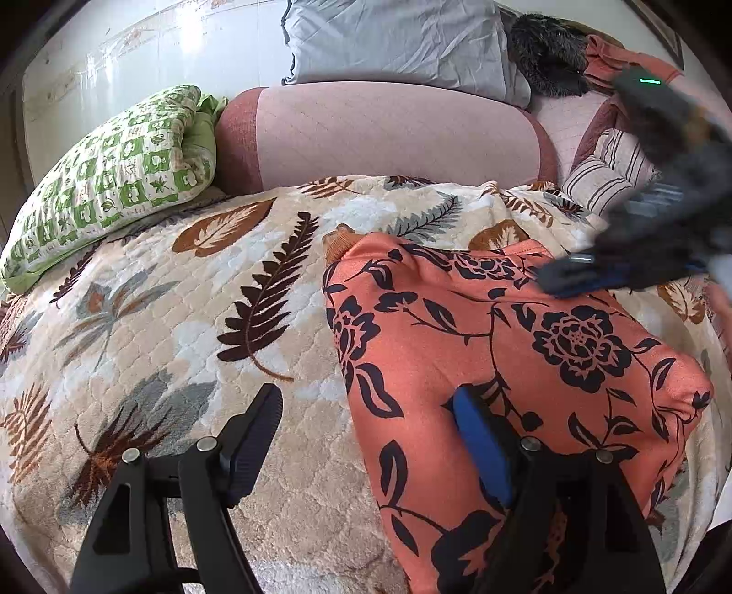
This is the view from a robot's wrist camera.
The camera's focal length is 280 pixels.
the depth at the point at 430,411 (centimeters)?
Approx. 10.9 cm
Along the camera's optical axis, how much farther is the point at 167,162 than the point at 270,403 (centimeters)?
Approx. 17.6 cm
Which sits further from the lens, the point at 402,129 or the point at 306,334?
The point at 402,129
Please report the distance between the lens and the point at 497,331. Measure in centimeters.
Approx. 14.9 cm
Say how far the point at 306,334 is from the point at 497,331. Measure in centimeters.
Approx. 13.2 cm
How far off is the point at 439,91 from whoever took this picture (centimeters)?
Approx. 44.7 cm
